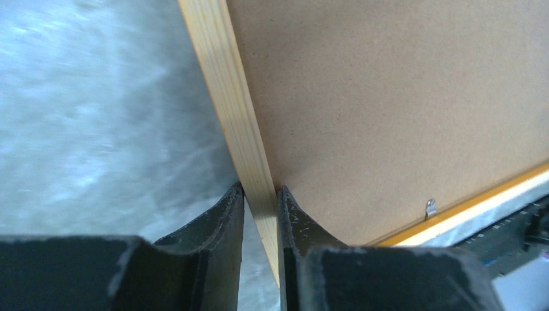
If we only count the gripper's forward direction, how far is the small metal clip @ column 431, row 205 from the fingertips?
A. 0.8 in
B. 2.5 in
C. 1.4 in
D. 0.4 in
C
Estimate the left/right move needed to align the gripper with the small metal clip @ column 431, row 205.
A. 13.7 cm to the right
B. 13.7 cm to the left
A
